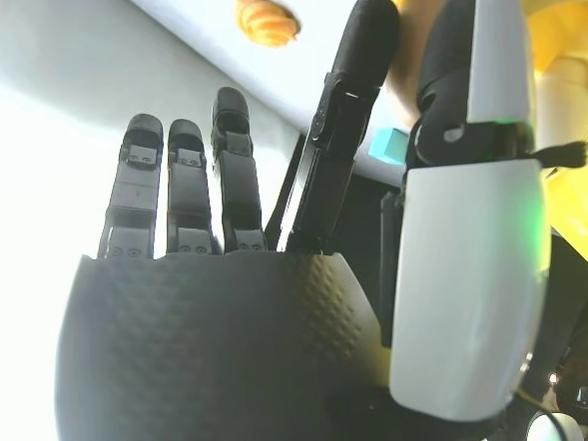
(1) As seen in the photo, which lies farther from the camera: the point at [60, 183] or the point at [215, 21]?
Solution: The point at [60, 183].
(2) Where along the depth axis is the point at [326, 14], counting from the camera, in meters?
Solution: 0.174 m.
(3) I'd like to know the distance between the point at [215, 21] and the point at [552, 110]. Report lengths in meters.
Solution: 0.220 m.
(4) distance camera the point at [263, 63]
Report lengths in meters.
Solution: 0.278 m.
(5) Please report the distance between the lens and the point at [552, 110]. Report lengths in meters.
Solution: 0.119 m.
(6) the depth at the point at [147, 59], in meters?
Solution: 0.284 m.
